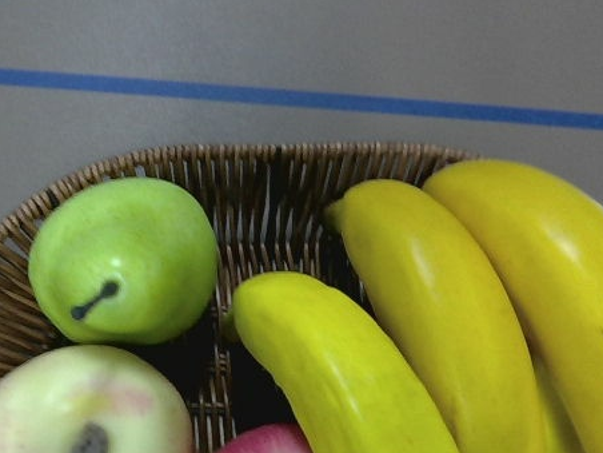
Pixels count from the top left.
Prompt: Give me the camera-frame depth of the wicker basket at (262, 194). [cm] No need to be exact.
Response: 29 cm.

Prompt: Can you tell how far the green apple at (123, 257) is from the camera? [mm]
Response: 205 mm.

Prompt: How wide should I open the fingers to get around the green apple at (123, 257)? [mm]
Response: 71 mm.

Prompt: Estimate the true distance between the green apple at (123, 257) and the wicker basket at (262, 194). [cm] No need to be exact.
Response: 10 cm.

